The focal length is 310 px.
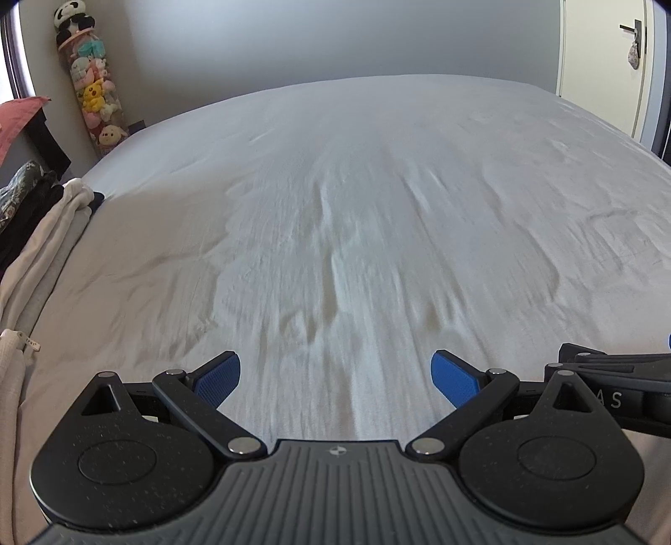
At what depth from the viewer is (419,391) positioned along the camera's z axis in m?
0.20

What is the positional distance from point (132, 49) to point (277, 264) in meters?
2.08

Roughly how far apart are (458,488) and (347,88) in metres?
0.97

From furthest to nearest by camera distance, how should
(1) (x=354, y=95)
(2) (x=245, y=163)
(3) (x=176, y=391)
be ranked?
(1) (x=354, y=95) → (2) (x=245, y=163) → (3) (x=176, y=391)

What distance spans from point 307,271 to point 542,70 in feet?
7.97

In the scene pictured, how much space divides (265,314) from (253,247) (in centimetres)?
9.4

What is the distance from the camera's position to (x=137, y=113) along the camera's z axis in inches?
60.26

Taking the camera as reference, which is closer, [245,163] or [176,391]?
[176,391]

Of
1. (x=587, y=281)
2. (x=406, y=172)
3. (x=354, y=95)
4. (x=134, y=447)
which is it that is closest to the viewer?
(x=134, y=447)

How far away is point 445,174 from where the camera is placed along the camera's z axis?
392 millimetres

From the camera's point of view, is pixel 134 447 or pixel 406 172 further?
pixel 406 172

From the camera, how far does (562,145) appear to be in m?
0.47

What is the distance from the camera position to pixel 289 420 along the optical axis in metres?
0.19

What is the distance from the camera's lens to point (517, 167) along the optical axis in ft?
1.32

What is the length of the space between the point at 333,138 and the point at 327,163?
10.6cm

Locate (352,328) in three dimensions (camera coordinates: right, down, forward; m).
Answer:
(0.011, 0.039, 0.238)

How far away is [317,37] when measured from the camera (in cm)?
139.2

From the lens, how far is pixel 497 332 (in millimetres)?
218

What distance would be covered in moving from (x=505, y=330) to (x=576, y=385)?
15.7 cm

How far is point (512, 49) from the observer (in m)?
1.41

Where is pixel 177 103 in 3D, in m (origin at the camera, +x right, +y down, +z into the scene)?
(-1.018, -1.100, 1.550)

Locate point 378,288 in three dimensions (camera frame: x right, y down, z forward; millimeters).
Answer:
(34, 9, 263)

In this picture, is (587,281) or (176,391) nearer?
(176,391)
